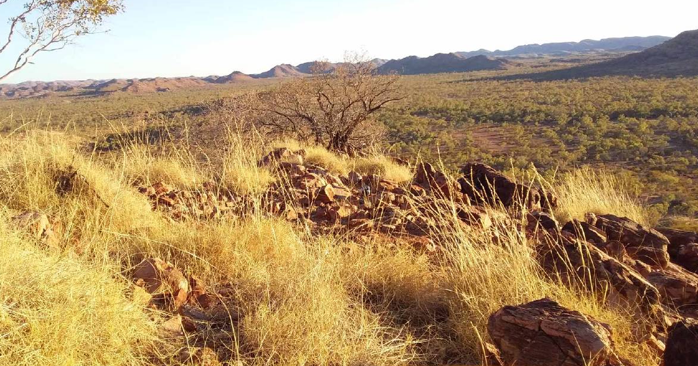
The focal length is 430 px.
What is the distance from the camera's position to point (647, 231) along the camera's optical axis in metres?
3.49

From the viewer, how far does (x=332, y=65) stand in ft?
45.6

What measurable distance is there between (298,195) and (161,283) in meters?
2.23

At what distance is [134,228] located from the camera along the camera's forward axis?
3.41 m

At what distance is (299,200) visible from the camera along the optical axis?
4623 mm

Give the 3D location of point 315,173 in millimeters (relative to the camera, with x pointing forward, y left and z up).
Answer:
(5632, 440, 129)

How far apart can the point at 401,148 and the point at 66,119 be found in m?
28.6

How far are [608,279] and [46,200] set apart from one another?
4.36 meters

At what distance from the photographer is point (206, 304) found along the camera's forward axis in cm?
267

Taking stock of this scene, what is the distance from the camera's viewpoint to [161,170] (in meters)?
5.49

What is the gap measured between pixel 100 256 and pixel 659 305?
3501 mm

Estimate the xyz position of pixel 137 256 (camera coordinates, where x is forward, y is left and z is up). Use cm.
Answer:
(305, 152, -53)

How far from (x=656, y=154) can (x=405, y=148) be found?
933cm

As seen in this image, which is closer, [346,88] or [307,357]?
[307,357]

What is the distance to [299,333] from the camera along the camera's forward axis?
216 cm

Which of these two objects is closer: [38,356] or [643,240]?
[38,356]

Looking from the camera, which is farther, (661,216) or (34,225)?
(661,216)

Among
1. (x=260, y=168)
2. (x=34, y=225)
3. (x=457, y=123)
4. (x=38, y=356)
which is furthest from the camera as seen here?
(x=457, y=123)

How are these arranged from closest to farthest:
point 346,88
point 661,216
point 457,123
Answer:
point 661,216
point 346,88
point 457,123

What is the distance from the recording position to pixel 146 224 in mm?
3445

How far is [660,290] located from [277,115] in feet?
37.2

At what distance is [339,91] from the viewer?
39.9 ft

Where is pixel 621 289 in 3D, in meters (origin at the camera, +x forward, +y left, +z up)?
(2.65, -1.69, -0.66)
